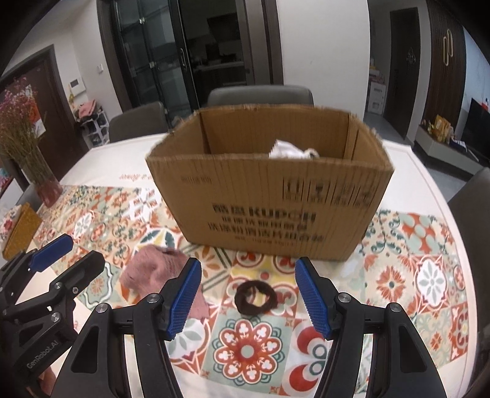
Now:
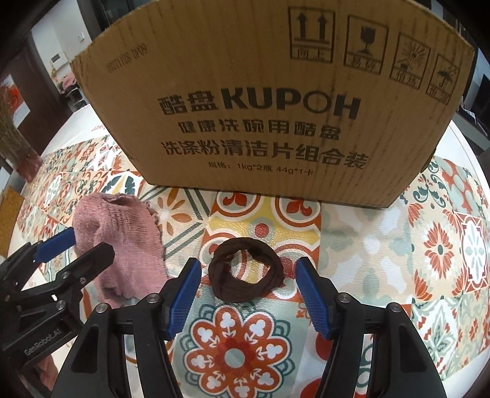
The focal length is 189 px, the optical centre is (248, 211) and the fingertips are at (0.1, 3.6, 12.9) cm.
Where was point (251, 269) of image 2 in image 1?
[258, 298]
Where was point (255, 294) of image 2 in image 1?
[260, 312]
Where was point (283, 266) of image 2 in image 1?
[277, 297]
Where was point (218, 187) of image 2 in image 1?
[237, 248]
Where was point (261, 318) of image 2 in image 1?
[264, 326]
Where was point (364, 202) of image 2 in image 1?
[328, 258]
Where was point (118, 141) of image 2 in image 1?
[174, 215]
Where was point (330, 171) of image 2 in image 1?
[304, 243]
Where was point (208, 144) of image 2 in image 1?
[237, 228]
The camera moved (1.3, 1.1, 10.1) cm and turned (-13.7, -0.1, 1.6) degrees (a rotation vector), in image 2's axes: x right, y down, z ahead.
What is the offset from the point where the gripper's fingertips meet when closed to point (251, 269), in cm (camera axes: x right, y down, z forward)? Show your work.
Same point in image 1: (258, 298)
Lens distortion: too large to triangulate
Estimated depth ≈ 13.3 cm
Right of the camera = (x − centre x) × depth ÷ focal length = (251 − 248) × 13.3 ÷ 189 = 0.2 cm
Down from the camera = (y − centre y) × depth ÷ focal length = (269 − 211) × 13.3 ÷ 189 = 4.1 cm
From the fingertips = (right, down, depth) − fingertips = (0.2, 4.1, 13.3) − (0.1, 3.6, 12.9) = (0.1, 0.5, 0.4) cm
Between the fingers? yes
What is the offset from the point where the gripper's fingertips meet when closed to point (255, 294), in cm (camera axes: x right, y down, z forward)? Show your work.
Same point in image 1: (260, 312)
Lens distortion: too large to triangulate
Estimated depth ≈ 11.5 cm
Right of the camera ≈ 0.5 cm
Down from the camera ≈ 5.5 cm
From the fingertips = (right, down, depth) − fingertips = (0.5, 5.5, 11.5) − (0.1, 3.6, 12.9) = (0.4, 1.9, -1.4) cm
Between the fingers? maybe
